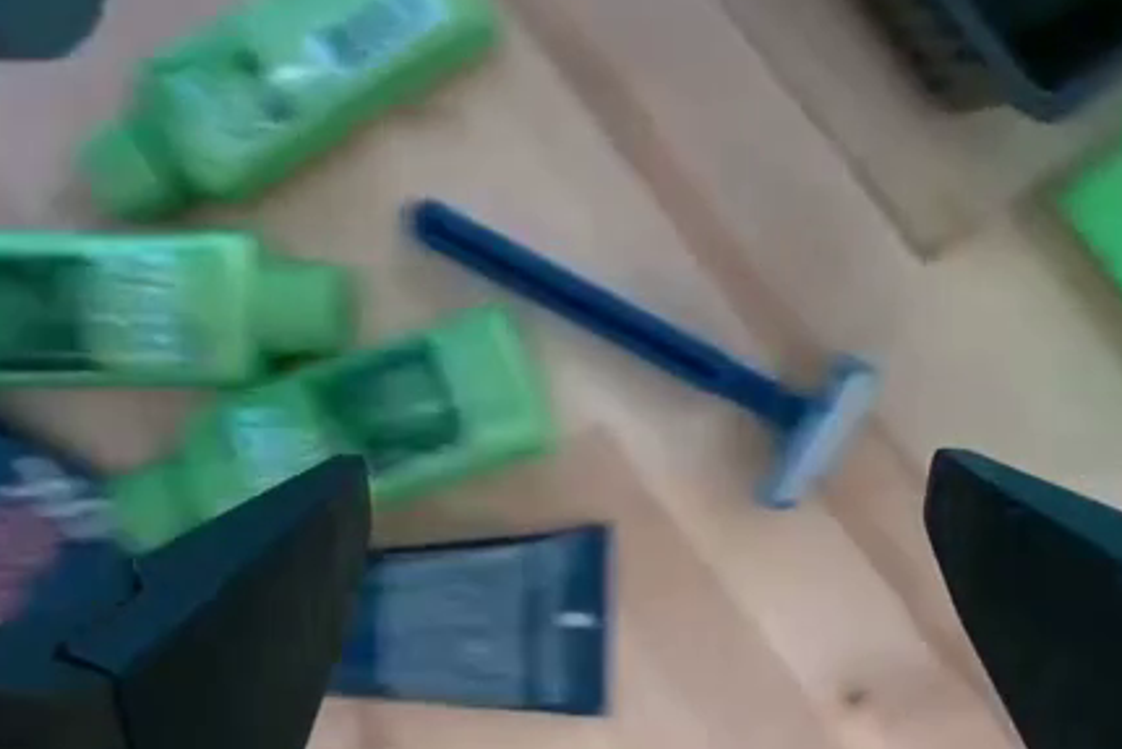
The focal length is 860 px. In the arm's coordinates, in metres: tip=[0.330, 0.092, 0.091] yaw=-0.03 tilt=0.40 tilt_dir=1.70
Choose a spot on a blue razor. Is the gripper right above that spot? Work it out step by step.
Blue razor: at (632, 337)
Going straight down, the gripper lands at: (659, 449)
Offset right in the image ~ -0.007 m
Offset up in the image ~ 0.027 m
Image right, in the arm's axes = (cos(yaw), sin(yaw)) = (cos(-0.03), sin(-0.03)) = (1.000, -0.030)
Image up, in the arm's axes = (-sin(yaw), cos(yaw)) = (0.030, 1.000)
Move = offset right * image right + offset up * image up = -0.007 * (1.000, -0.030) + 0.027 * (0.030, 1.000) = (-0.006, 0.027) m
New position = tip + move = (0.330, 0.092) + (-0.006, 0.027) = (0.324, 0.119) m
Length of the move = sqrt((-0.006)**2 + 0.027**2) = 0.028 m
Lined up (within 0.02 m)? 0.028 >= 0.02, so no
